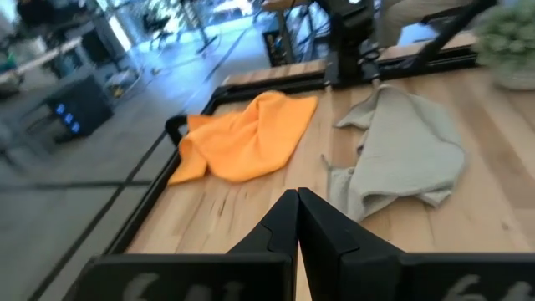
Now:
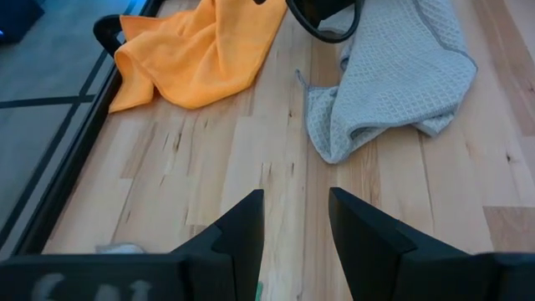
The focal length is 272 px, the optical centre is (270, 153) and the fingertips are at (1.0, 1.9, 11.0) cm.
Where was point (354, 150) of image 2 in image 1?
[368, 215]
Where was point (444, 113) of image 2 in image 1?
[441, 187]
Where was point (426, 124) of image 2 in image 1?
[428, 195]
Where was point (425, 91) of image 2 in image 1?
[426, 170]
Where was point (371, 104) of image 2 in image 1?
[381, 177]
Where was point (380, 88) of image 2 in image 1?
[389, 167]
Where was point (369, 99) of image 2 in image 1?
[379, 174]
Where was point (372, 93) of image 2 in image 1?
[382, 170]
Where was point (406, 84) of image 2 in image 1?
[410, 165]
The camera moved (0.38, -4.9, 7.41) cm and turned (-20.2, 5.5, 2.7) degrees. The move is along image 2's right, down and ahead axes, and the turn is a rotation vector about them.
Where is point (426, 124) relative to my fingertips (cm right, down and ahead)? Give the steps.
Same point in image 1: (428, 195)
Lens distortion: small
Without the rotation = (428, 195) rotated by (20.2, -5.5, -2.7) degrees = (396, 92)
Parallax in y = 92 - 124 = -32 px
Pixels from centre = 92 - 153 = -61 px
Depth = (focal length * move down - pixels from centre * move ahead) / parallax = (272 * (-4.9) - (-61) * 7.41) / (-32) = (-1332.8 - (-452.01)) / (-32) = -880.79 / (-32) = 27.5 cm
Right of the camera ~ 16.0 cm
Down from the camera ~ -3.0 cm
Offset = (right, down, depth) - fingertips = (16.0, -3.0, 27.5) - (1.0, 1.9, 11.0) = (15.0, -4.9, 16.5) cm
Between the fingers? no
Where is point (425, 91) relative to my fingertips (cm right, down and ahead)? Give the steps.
Same point in image 1: (426, 170)
Lens distortion: small
Without the rotation = (426, 170) rotated by (20.2, -5.5, -2.7) degrees = (397, 66)
Parallax in x = 397 - 425 = -28 px
Pixels from centre = 397 - 270 = 127 px
Depth = (focal length * move right - pixels from centre * move ahead) / parallax = (272 * 0.38 - 127 * 7.41) / (-28) = (103.36 - 941.07) / (-28) = -837.71 / (-28) = 29.9 cm
Right of the camera ~ 17.3 cm
Down from the camera ~ -6.9 cm
Offset = (right, down, depth) - fingertips = (17.3, -6.9, 29.9) - (1.0, 1.9, 11.0) = (16.3, -8.8, 18.9) cm
Between the fingers? no
